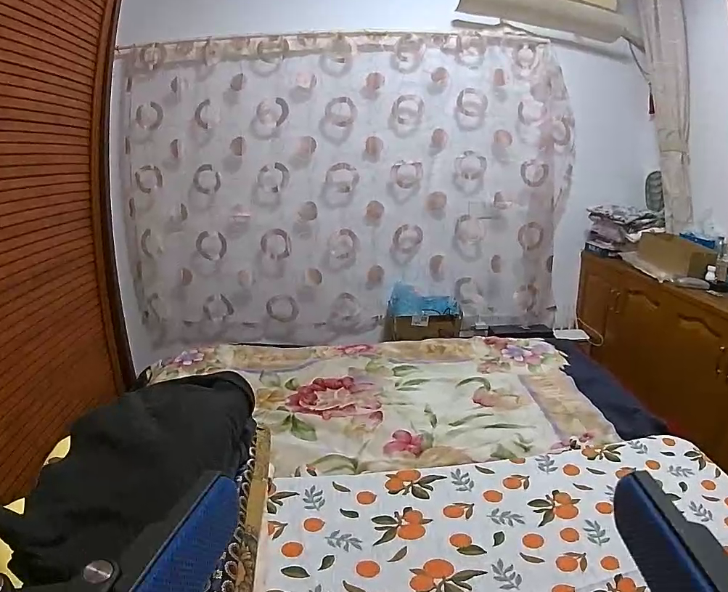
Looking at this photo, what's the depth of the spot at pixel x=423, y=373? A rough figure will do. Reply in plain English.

I'd estimate 4 ft.

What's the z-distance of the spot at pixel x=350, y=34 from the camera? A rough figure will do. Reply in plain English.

About 6 ft from the camera.

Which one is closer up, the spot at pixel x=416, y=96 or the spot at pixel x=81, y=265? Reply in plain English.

The spot at pixel x=81, y=265, by the look of it.

